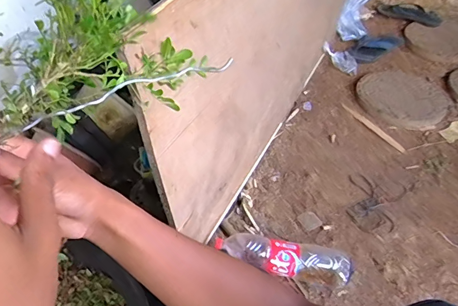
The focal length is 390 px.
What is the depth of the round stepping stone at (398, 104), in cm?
132.3
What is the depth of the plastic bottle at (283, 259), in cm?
92.7
